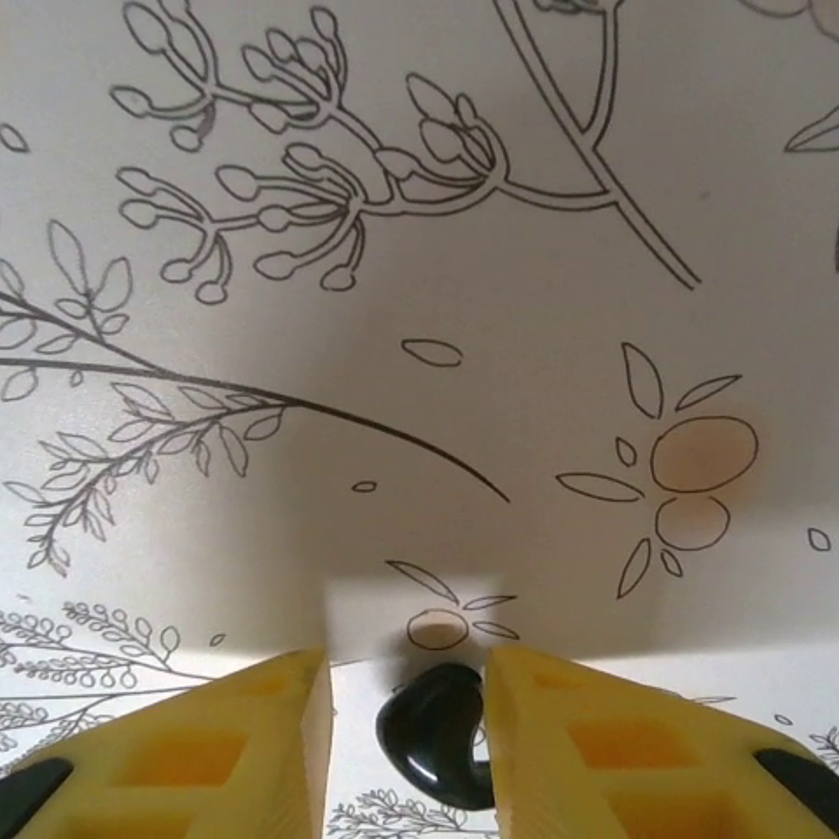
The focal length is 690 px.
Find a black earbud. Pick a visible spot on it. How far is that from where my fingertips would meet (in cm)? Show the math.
Where the fingertips would meet: pixel (408, 679), depth ≈ 9.3 cm
Black earbud: pixel (427, 724), depth ≈ 9.5 cm
Ahead = object depth - fingertip depth = 9.5 - 9.3 = 0.2 cm
Right of the fingertips ≈ 0.3 cm
Down from the fingertips ≈ 0.7 cm
Total distance = sqrt(ahead^2 + right^2 + down^2) = sqrt(0.2^2 + 0.3^2 + 0.7^2) = 0.8 cm
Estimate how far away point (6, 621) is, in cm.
9.7
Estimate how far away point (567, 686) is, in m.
0.08
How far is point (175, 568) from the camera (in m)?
0.09
